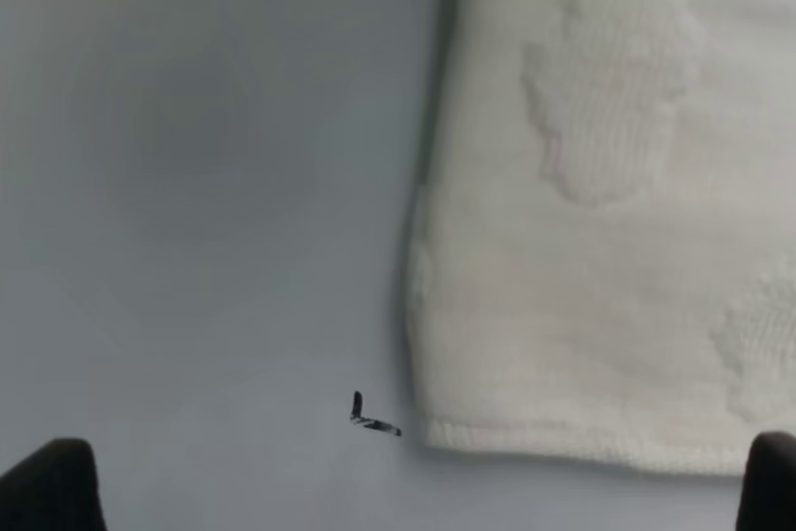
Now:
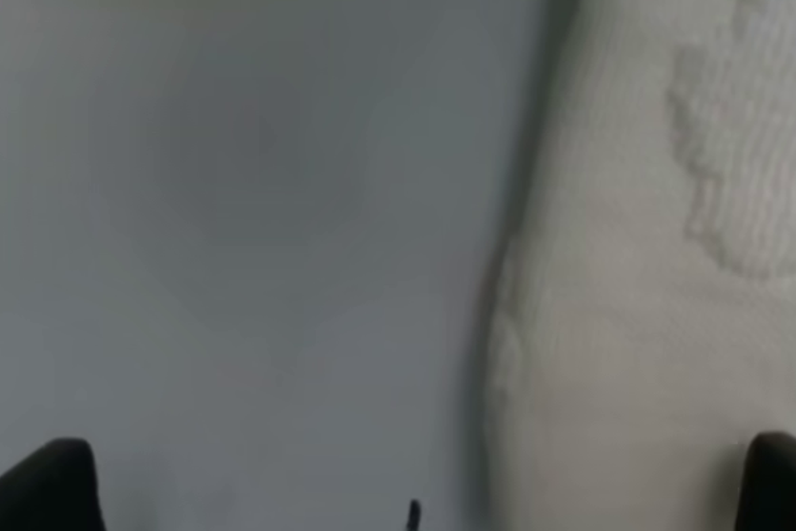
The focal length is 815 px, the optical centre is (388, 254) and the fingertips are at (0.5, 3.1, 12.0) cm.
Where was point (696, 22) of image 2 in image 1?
[537, 27]
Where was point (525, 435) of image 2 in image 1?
[436, 326]
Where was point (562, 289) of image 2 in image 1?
[457, 219]
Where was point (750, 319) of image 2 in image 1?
[587, 234]
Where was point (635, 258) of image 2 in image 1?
[507, 193]
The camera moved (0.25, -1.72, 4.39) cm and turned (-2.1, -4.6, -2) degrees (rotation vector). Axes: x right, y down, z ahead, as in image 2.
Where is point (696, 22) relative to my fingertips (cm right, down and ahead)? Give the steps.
In image 1: (537, 27)
Lens distortion: small
Without the rotation = (537, 27) rotated by (2.1, 4.6, 2) degrees = (616, -3)
Disparity in x = 616 - 696 = -80 px
Pixels from centre = 616 - 388 = 228 px
Depth = (focal length * move right - pixels from centre * move ahead) / disparity = (815 * 0.25 - 228 * 4.39) / (-80) = (203.75 - 1000.92) / (-80) = -797.17 / (-80) = 10.0 cm
Right of the camera = (x - centre x) * depth / focal length = (696 - 388) * 10.0 / 815 = 3.8 cm
Down from the camera = (y - centre y) * depth / focal length = (22 - 254) * 10.0 / 815 = -2.8 cm
From the fingertips = (right, down, depth) - fingertips = (3.8, -2.8, 10.0) - (0.5, 3.1, 12.0) = (3.3, -5.9, -2.0) cm
Would closing now pinch that exact spot? no
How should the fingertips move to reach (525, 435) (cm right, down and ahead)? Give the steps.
In image 1: (436, 326)
Lens distortion: small
Without the rotation = (436, 326) rotated by (2.1, 4.6, 2) degrees = (500, 299)
Disparity in y = 299 - 435 = -136 px
Pixels from centre = 299 - 254 = 45 px
Depth = (focal length * move down - pixels from centre * move ahead) / disparity = (815 * (-1.72) - 45 * 4.39) / (-136) = (-1401.8 - 197.55) / (-136) = -1599.35 / (-136) = 11.8 cm
Right of the camera = (x - centre x) * depth / focal length = (525 - 388) * 11.8 / 815 = 2.0 cm
Down from the camera = (y - centre y) * depth / focal length = (435 - 254) * 11.8 / 815 = 2.6 cm
From the fingertips = (right, down, depth) - fingertips = (2.0, 2.6, 11.8) - (0.5, 3.1, 12.0) = (1.5, -0.5, -0.2) cm
Would closing now pinch that exact spot? yes
